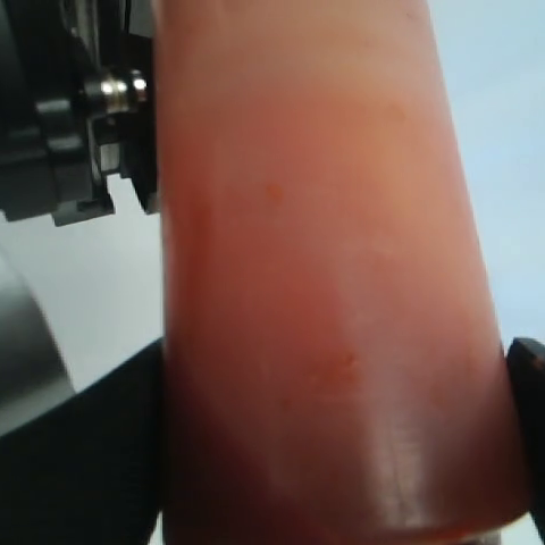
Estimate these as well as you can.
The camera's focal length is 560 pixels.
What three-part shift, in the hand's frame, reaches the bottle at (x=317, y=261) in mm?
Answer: left by 5 mm / up by 40 mm / back by 16 mm
